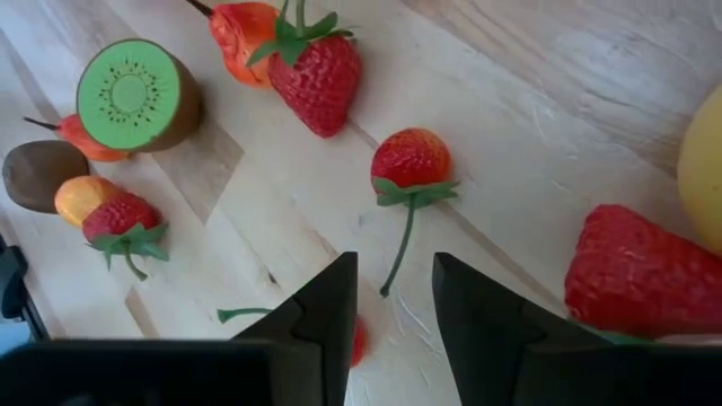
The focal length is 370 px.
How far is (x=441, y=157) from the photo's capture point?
0.383 feet

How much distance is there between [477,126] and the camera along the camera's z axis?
0.118 meters

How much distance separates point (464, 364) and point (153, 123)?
15.2 centimetres

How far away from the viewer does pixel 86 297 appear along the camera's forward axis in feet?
0.803

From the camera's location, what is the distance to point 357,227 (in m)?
0.140

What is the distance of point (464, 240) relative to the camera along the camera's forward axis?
0.121m

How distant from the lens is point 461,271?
0.088 meters

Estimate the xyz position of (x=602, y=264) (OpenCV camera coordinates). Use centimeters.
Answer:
(5.4, 1.3, 8.2)

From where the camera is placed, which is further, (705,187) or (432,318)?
(432,318)

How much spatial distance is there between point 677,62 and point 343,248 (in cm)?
11.4

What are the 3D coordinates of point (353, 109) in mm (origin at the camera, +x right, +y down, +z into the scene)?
(-3, -36, 140)

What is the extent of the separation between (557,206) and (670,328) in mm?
42

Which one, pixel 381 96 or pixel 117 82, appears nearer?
pixel 381 96

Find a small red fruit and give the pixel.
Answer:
(360, 337)

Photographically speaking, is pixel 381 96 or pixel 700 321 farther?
pixel 381 96

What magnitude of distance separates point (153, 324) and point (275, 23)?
0.177m

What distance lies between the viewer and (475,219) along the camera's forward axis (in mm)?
119

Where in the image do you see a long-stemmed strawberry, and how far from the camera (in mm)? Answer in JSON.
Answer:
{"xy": [412, 158], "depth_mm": 114}

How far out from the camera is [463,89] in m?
0.119
